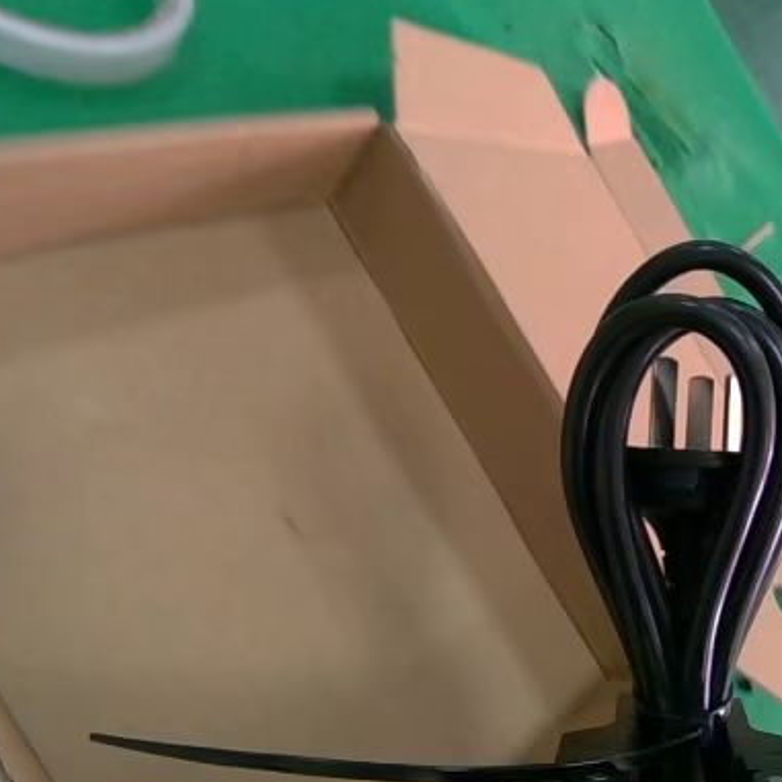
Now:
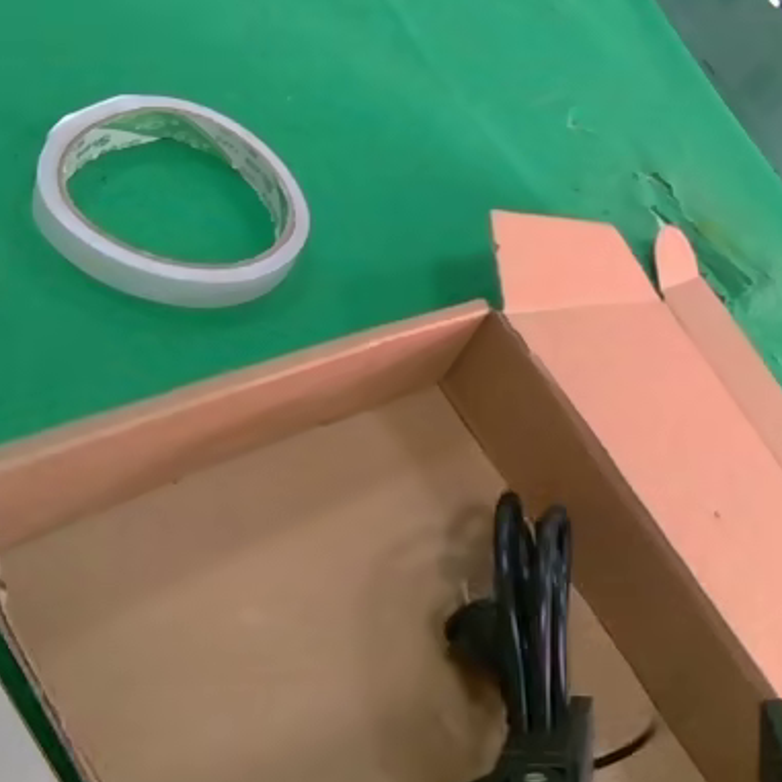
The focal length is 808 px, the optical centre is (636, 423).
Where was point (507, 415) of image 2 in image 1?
[397, 239]
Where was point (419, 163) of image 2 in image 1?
out of view
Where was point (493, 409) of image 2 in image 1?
[383, 232]
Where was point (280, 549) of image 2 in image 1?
[132, 342]
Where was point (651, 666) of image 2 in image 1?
[526, 506]
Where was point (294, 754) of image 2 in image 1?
[130, 543]
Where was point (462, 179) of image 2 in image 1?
out of view
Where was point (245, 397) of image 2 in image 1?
[85, 164]
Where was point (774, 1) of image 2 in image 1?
out of view
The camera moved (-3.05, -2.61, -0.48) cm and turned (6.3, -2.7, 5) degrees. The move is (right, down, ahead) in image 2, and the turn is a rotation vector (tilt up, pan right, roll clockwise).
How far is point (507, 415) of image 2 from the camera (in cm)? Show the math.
Same point in image 1: (397, 239)
Lens distortion: small
Without the rotation = (397, 239) rotated by (-6.3, 2.7, -5) degrees = (431, 351)
Parallax in x = 431 - 507 = -76 px
Pixels from centre = 431 - 636 = -205 px
Depth = (focal length * move right - pixels from centre * move ahead) / parallax = (808 * (-3.05) - (-205) * (-0.48)) / (-76) = (-2464.4 - 98.4) / (-76) = -2562.8 / (-76) = 33.7 cm
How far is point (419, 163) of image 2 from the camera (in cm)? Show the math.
Same point in image 1: out of view, so can't triangulate
Depth ~ 40.9 cm
